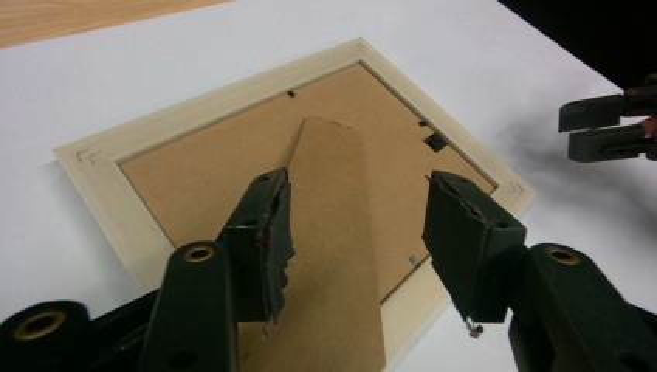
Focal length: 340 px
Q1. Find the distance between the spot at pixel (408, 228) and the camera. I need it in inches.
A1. The camera is 8 inches from the spot at pixel (408, 228).

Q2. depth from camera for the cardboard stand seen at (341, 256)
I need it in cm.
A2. That's 16 centimeters.

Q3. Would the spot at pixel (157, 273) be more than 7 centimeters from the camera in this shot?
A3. yes

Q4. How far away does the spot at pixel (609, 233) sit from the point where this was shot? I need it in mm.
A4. Approximately 278 millimeters.

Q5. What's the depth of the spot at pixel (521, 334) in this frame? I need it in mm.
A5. It's about 68 millimeters away.

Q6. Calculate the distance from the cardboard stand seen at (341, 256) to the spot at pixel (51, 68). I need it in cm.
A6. Somewhere around 24 centimeters.

